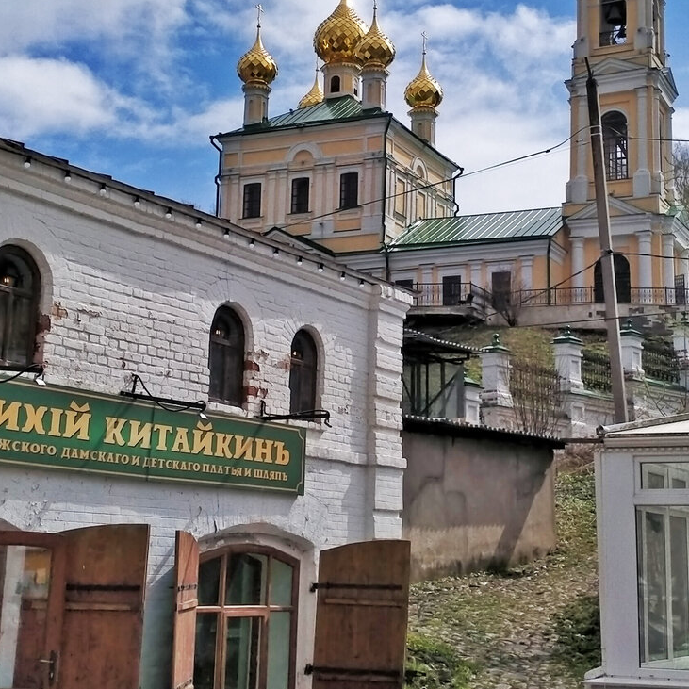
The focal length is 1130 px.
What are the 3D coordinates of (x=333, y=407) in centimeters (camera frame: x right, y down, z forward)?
(-12, 68, 1215)

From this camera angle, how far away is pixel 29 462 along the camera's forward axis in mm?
8924

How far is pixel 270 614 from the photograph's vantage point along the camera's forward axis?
11390mm

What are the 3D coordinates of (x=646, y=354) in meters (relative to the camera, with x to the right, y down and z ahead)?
(8.20, 0.29, 30.85)

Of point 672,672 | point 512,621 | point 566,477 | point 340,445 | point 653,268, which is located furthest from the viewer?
point 653,268

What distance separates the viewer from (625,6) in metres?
48.2

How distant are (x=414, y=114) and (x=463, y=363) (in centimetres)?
3485

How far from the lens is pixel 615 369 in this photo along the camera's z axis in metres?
13.0

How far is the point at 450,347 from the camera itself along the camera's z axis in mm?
19292

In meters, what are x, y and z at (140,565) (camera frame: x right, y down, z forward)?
(-1.62, 1.77, 8.99)

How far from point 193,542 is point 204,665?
144 cm

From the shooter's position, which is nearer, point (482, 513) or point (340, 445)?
point (340, 445)

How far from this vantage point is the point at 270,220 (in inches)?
1932

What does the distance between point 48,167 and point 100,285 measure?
109cm

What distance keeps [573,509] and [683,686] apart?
41.7 ft

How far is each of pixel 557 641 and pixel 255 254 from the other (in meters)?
6.93

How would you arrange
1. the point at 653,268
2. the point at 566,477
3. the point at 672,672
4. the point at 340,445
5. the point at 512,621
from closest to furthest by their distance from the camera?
1. the point at 672,672
2. the point at 340,445
3. the point at 512,621
4. the point at 566,477
5. the point at 653,268

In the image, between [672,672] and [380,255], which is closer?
[672,672]

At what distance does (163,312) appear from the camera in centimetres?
1035

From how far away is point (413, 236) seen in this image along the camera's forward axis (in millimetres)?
49391

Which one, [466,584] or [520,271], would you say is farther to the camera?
[520,271]

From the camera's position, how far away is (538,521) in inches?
756

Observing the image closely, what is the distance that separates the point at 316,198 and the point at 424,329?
11519 mm
